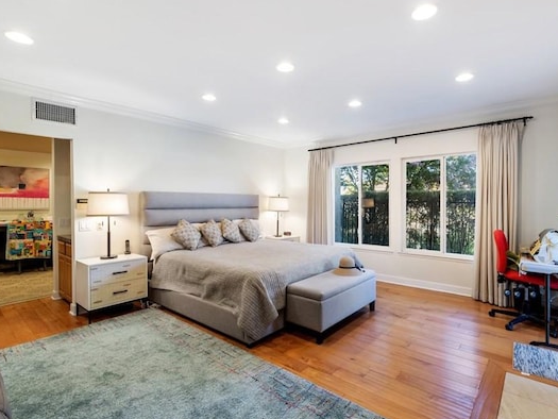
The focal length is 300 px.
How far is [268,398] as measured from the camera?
6.91 feet

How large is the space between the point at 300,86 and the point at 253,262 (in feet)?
6.59

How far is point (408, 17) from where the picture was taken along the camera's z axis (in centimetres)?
203

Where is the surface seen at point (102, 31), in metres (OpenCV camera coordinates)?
(-1.32, -1.35, 2.38)

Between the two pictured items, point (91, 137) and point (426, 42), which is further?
point (91, 137)

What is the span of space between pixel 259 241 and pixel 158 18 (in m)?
3.42

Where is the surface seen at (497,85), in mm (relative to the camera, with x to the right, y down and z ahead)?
(2417, -1364, 3134)

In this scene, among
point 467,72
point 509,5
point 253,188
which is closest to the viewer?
point 509,5

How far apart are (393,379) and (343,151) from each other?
4.10 m

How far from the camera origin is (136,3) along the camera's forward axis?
2030mm

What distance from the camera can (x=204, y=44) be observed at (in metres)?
2.50

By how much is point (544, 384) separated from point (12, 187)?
29.0 feet

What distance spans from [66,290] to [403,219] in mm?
4980

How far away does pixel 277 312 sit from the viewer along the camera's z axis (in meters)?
3.03

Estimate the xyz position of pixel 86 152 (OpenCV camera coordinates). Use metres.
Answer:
(-2.37, -0.71, 3.93)

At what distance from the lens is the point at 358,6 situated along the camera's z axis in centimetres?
195

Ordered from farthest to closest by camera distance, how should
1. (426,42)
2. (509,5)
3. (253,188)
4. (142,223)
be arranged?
(253,188)
(142,223)
(426,42)
(509,5)

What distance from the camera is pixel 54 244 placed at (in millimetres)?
4366

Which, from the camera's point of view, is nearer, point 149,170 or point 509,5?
point 509,5

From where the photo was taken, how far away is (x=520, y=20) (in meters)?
2.00

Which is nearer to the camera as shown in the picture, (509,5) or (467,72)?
(509,5)

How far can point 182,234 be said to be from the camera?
4.25 metres

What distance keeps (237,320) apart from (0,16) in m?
2.92
